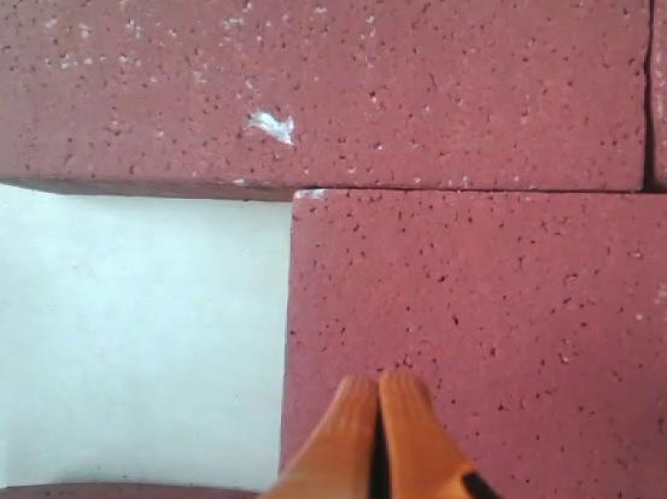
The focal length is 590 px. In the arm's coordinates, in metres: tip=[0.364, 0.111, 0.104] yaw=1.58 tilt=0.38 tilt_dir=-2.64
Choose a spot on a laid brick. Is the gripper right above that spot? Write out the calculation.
Laid brick: at (585, 333)
Spot straight below the gripper: (420, 355)
Error right in the image ≈ 0.050 m
Error up in the image ≈ 0.010 m
Image right, in the arm's axes = (cos(yaw), sin(yaw)) = (cos(1.58), sin(1.58)) = (-0.009, 1.000)
Image up, in the arm's axes = (-sin(yaw), cos(yaw)) = (-1.000, -0.009)
Move = error right × image right + error up × image up = 0.050 × (-0.009, 1.000) + 0.010 × (-1.000, -0.009) = (-0.010, 0.050) m
Target = tip + move = (0.364, 0.111) + (-0.010, 0.050) = (0.354, 0.161) m
Length of the move = √((-0.010)² + 0.050²) = 0.051 m
Lined up (within 0.02 m)? 0.051 ≥ 0.02, so no
